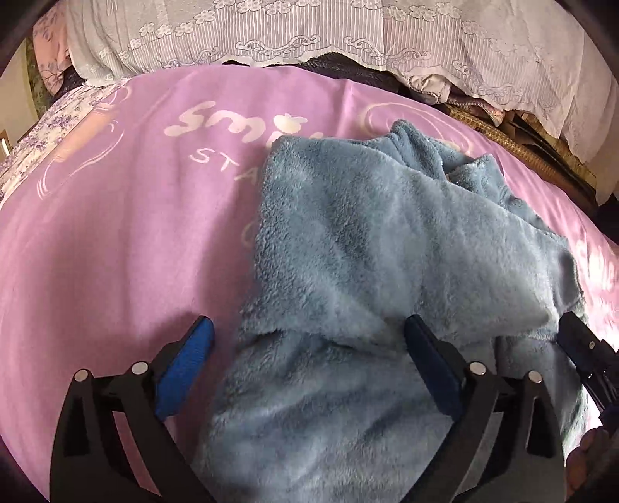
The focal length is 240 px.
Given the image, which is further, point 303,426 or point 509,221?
point 509,221

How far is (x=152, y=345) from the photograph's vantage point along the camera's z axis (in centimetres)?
9.3

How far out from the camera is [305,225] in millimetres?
128

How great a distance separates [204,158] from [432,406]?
22.6 centimetres

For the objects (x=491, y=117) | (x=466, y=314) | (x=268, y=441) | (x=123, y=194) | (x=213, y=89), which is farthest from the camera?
(x=491, y=117)

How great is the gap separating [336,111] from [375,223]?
7.86 inches

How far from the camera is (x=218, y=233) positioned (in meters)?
0.14

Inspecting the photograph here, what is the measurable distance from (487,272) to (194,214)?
0.19 metres

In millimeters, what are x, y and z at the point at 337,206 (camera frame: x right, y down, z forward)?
(18, -28, 139)

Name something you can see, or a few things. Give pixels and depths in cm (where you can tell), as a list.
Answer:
- flowered sheet (43, 136)
- blue fleece garment (367, 240): 12.7 cm
- pink blanket (116, 232): 12.1 cm
- white lace cover (309, 35)

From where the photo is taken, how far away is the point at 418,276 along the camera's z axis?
11.8 cm

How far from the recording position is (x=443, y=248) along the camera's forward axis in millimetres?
127

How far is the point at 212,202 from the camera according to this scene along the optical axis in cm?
15.3

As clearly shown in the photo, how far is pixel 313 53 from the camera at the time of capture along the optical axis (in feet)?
1.18

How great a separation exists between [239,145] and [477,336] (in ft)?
0.76

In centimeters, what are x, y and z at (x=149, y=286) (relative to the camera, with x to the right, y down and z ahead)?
(-8.6, 1.7, 10.8)

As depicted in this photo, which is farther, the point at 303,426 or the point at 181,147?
the point at 181,147

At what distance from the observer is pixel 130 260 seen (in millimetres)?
112
